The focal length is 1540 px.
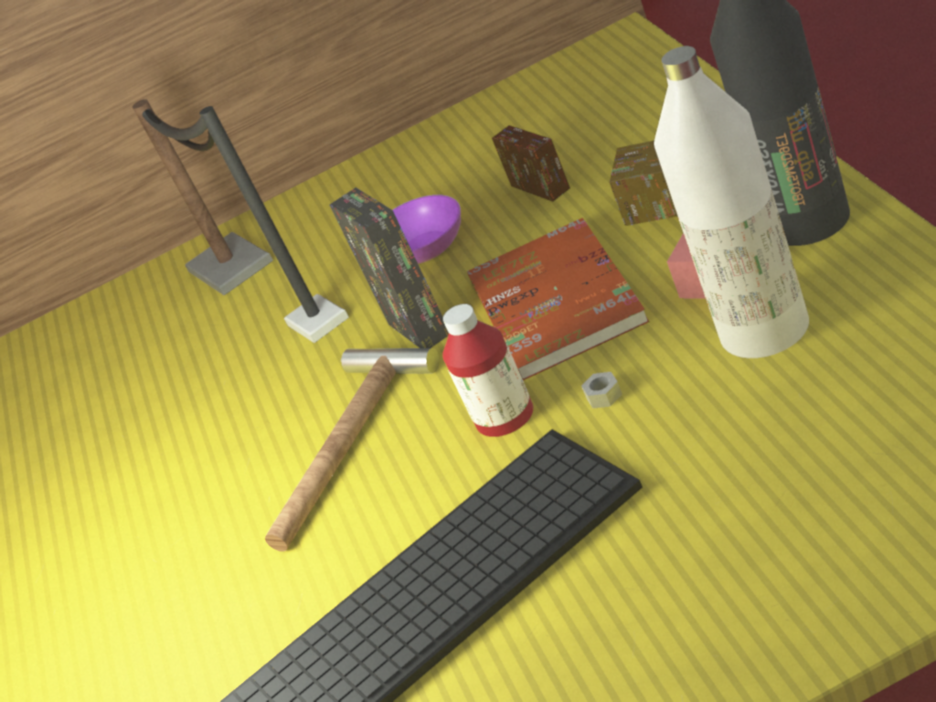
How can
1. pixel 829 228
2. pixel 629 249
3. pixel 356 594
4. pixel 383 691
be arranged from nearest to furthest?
1. pixel 383 691
2. pixel 356 594
3. pixel 829 228
4. pixel 629 249

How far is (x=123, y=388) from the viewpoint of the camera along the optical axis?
6.077 feet

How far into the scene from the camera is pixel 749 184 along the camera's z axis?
1370 mm

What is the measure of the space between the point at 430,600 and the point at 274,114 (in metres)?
0.895

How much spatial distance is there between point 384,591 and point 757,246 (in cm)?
46.1

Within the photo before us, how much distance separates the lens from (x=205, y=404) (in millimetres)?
1761

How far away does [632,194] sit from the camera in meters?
1.704

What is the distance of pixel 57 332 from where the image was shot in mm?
2020

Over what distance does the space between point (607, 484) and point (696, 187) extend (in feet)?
0.910

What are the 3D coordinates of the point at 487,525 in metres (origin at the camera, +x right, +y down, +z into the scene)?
(0.018, 0.159, 1.410)

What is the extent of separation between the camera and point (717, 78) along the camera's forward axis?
75.46 inches

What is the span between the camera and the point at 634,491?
1389mm

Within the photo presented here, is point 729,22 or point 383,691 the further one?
point 729,22

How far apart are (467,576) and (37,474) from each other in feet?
2.111

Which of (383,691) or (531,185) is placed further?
(531,185)

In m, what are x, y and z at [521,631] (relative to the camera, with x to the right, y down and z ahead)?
(0.046, 0.239, 1.313)

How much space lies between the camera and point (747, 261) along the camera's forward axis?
1.410 metres
